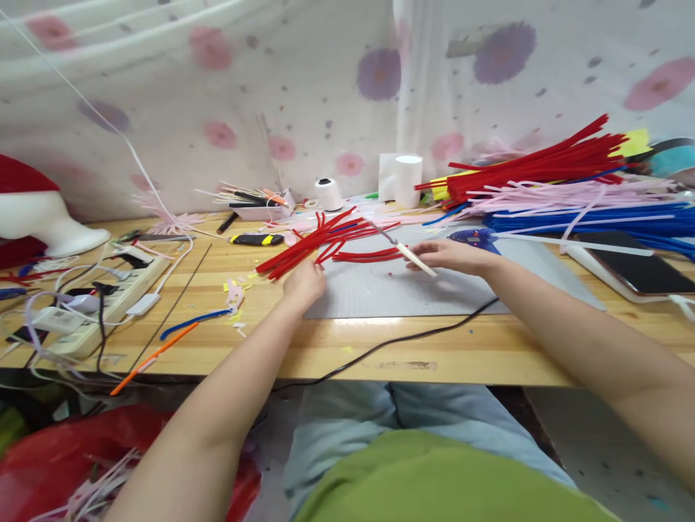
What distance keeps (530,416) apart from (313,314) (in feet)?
1.593

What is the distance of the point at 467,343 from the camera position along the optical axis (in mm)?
320

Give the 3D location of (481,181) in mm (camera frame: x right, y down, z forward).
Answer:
(284, -222, 483)

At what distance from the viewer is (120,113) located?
0.514 meters

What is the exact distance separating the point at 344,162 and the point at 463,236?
0.392m

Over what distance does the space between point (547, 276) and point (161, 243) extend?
0.909 meters

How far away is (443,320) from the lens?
351 millimetres

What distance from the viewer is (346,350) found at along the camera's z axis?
33.6 centimetres

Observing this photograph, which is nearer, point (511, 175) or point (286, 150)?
point (511, 175)

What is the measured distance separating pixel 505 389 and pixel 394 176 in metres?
0.671

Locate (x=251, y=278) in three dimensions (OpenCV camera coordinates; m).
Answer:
(-0.204, 0.048, 0.487)

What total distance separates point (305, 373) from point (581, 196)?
0.658 metres

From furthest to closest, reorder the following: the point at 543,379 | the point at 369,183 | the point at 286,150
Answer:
the point at 369,183 > the point at 286,150 > the point at 543,379

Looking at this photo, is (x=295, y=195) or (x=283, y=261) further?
(x=295, y=195)

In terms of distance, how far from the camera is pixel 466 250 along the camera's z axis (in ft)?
1.050

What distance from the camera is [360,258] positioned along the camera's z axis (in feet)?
1.572

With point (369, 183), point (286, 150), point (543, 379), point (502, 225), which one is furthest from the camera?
point (369, 183)

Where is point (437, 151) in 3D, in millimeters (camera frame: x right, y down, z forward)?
(216, -350, 552)

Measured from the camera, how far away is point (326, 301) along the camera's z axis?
1.345 ft

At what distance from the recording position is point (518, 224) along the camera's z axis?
1.472ft

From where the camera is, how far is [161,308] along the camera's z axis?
46.7 centimetres

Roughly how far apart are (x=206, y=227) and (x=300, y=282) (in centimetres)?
51.2

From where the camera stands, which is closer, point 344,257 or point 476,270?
point 476,270
